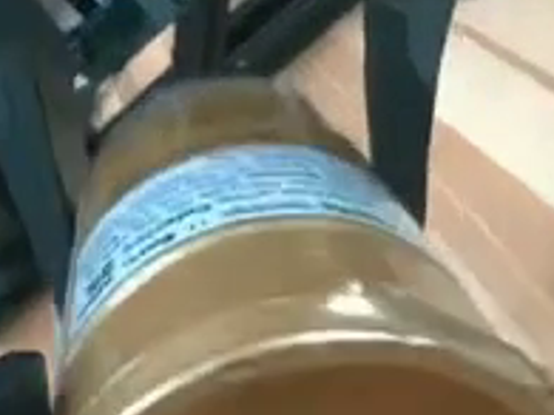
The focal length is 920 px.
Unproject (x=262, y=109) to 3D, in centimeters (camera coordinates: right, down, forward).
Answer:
(-0.2, -1.7, 15.9)

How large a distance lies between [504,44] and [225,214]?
0.346 m

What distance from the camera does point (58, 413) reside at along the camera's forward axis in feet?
0.333

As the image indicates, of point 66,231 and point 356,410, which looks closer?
point 356,410

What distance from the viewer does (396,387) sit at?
84 mm

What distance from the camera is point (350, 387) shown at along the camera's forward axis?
8.3 cm

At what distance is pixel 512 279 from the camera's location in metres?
0.328

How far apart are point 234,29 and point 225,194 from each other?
0.463 meters

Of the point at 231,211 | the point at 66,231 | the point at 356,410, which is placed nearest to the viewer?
the point at 356,410

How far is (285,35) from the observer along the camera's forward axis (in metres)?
0.547

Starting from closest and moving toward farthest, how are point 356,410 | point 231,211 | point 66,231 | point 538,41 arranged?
point 356,410
point 231,211
point 66,231
point 538,41

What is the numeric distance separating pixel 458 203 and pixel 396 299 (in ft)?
0.962

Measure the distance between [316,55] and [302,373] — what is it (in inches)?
18.35

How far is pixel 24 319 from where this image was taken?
21.22 inches

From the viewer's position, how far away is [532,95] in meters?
0.391

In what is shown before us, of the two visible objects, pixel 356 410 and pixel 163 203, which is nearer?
pixel 356 410

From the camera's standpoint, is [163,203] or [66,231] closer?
[163,203]

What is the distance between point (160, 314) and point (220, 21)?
441 millimetres

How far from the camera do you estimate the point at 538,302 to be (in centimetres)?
31.5

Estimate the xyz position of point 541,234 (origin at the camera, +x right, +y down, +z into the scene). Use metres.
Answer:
(0.097, 0.010, 0.335)

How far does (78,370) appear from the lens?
0.102 meters

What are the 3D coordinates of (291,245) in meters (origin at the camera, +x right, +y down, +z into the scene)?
(0.002, 0.004, 0.103)

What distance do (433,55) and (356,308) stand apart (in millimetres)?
100
